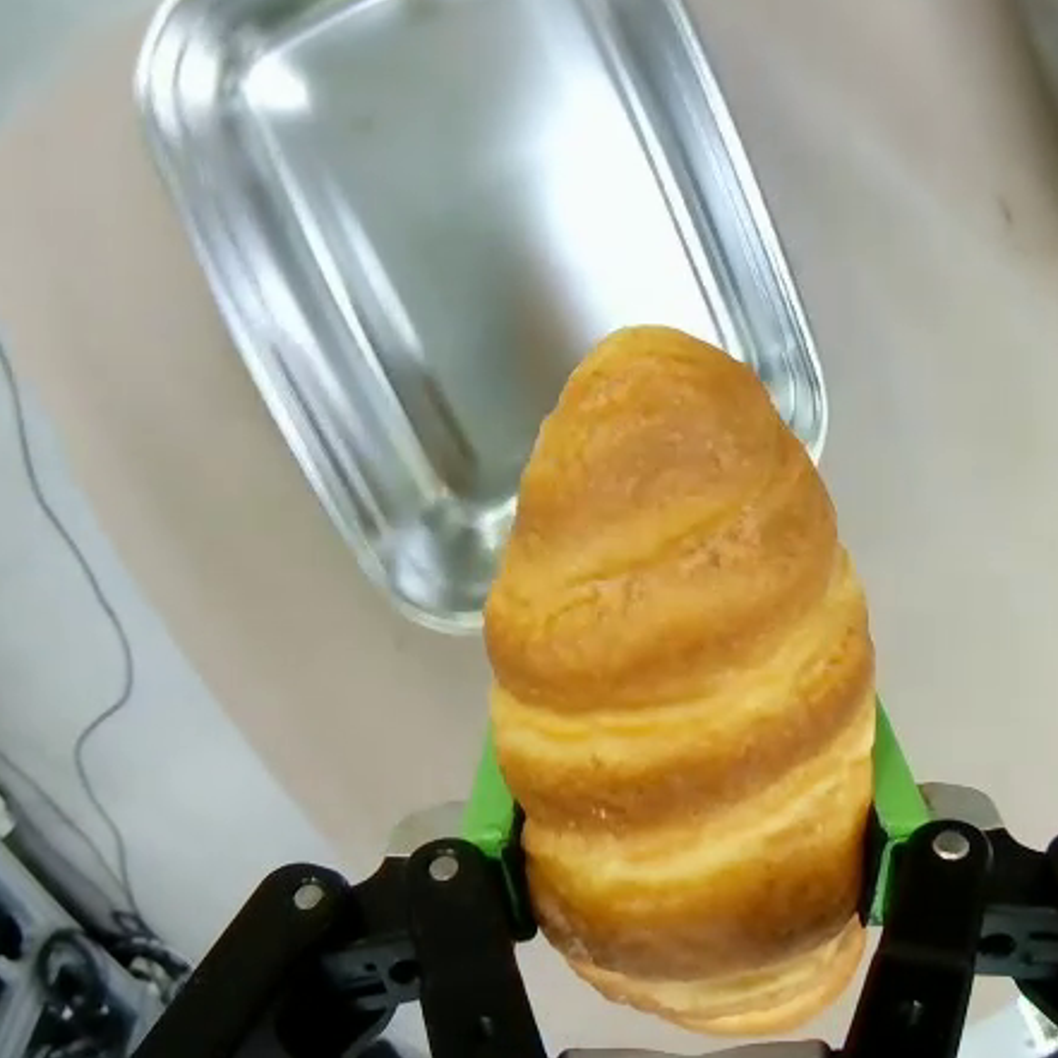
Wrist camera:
> how far the container at (461, 233) from the bread at (680, 677)
Measure in meters. Use a full sentence.
The estimated distance from the bread to the container is 0.182 m.
> Determine whether the container or the bread is closer to the camera. Use a full sentence.
Between the bread and the container, the nearer to the camera turns out to be the bread.
> Is the breadth of the bread smaller than 0.04 m?
nope
